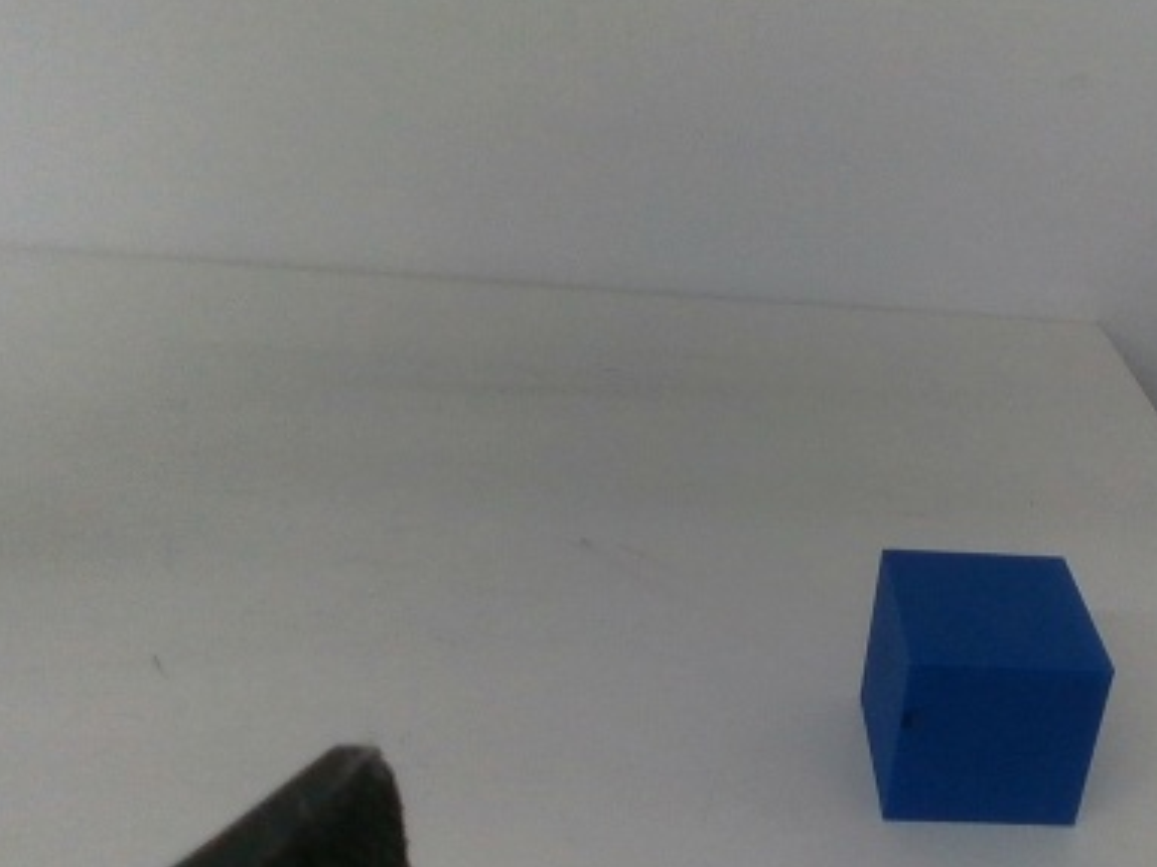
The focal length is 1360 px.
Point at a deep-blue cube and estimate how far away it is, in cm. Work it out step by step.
Pixel: (986, 669)
Endpoints: (981, 821), (993, 555)
Span in pixels = sqrt((993 - 981)^2 + (821 - 555)^2) = 266 px
Actual span ≈ 6.8 cm
Depth = focal length * actual span / span in pixels = 1360 * 6.8 / 266 = 34.8 cm
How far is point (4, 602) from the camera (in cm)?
39.4
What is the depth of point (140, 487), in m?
0.456
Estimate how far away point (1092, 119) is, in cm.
60.6
